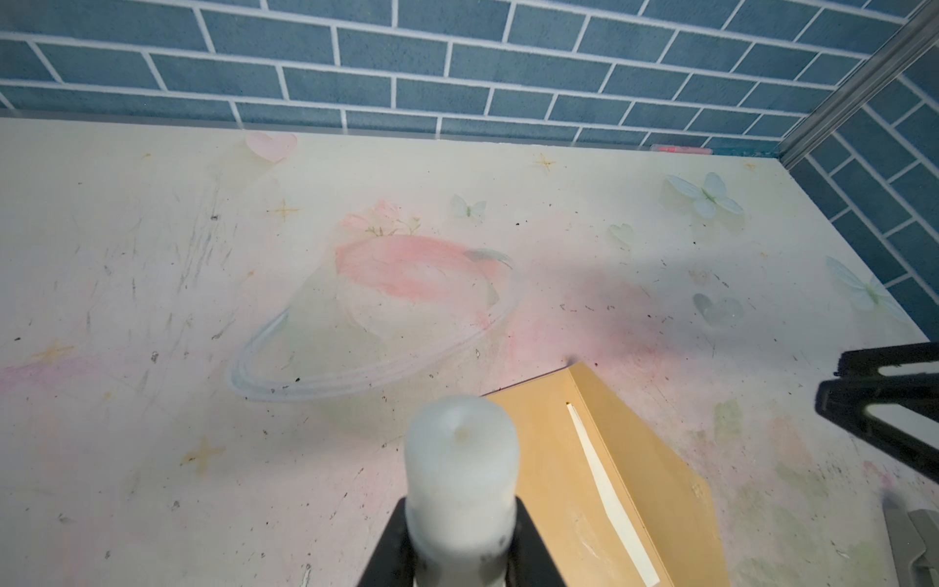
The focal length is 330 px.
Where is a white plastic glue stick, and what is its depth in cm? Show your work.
Pixel: (461, 445)
Opposite edges: (408, 491), (514, 491)
Apparent span = 514 − 408 = 106 px
True span ≈ 2.1 cm
Depth = focal length × true span ÷ apparent span = 330 × 2.1 ÷ 106 = 6.5 cm
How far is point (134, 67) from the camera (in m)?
0.344
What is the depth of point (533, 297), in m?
0.342
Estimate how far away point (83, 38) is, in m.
0.320
